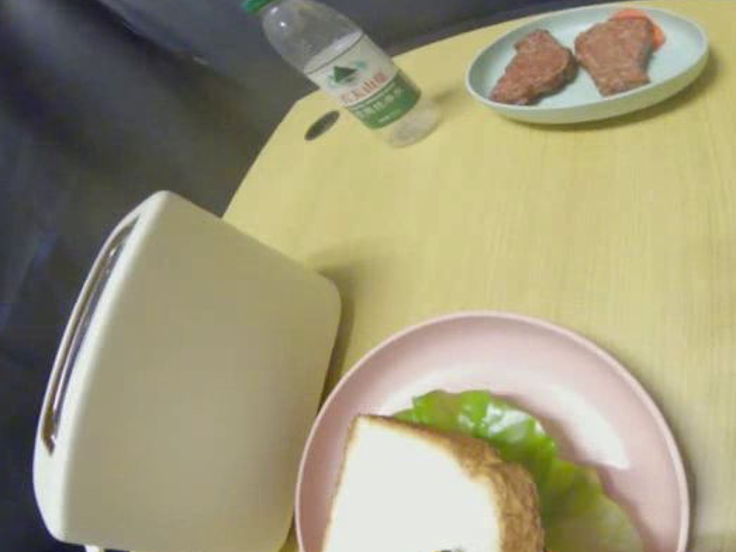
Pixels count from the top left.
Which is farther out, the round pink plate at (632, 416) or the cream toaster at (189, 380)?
the cream toaster

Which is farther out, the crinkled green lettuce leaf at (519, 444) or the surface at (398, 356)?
the surface at (398, 356)

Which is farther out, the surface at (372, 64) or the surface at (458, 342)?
the surface at (372, 64)

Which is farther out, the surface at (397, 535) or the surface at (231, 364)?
the surface at (231, 364)

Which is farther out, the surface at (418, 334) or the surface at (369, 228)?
the surface at (369, 228)

